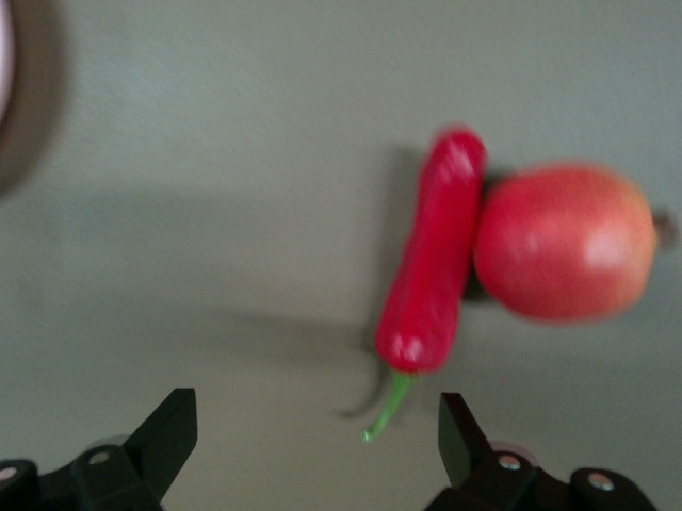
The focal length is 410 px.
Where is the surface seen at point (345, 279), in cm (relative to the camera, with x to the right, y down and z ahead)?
(0.1, 1.2, 24.7)

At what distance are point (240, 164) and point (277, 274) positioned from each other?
6.8cm

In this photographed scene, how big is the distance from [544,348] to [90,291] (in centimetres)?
28.3

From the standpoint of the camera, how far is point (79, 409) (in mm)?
276

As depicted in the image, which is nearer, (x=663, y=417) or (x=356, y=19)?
(x=356, y=19)

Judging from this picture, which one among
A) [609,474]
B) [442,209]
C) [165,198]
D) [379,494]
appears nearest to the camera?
[609,474]

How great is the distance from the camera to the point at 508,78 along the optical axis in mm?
220

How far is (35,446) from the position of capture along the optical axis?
28.4cm

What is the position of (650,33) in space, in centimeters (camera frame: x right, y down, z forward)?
(15.7, -11.7, 21.1)

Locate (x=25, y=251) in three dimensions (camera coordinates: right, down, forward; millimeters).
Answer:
(-201, -5, 257)

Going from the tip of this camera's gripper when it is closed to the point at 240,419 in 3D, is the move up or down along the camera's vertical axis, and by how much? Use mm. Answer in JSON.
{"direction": "down", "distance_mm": 43}

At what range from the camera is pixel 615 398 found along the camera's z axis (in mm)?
249

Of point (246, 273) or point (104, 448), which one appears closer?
point (104, 448)

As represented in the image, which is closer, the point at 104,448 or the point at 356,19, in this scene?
the point at 104,448

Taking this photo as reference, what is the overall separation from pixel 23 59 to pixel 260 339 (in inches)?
8.27

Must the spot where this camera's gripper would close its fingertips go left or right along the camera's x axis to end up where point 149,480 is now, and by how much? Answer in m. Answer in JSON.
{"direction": "left", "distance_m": 0.045}

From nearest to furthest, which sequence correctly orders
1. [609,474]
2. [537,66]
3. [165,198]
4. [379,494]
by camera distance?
[609,474] → [537,66] → [165,198] → [379,494]

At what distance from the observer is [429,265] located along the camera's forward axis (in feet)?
0.67

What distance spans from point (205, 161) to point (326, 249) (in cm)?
8.7

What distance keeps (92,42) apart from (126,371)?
0.653 ft

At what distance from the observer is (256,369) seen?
0.859 feet

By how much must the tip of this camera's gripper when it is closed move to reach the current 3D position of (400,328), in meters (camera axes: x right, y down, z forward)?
(0.040, -0.026, 0.053)

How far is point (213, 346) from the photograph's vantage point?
26.1 centimetres

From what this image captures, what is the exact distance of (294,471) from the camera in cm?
27.4

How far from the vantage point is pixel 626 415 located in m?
0.25

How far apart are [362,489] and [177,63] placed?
0.940 ft

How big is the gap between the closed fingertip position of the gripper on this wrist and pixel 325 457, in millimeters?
126
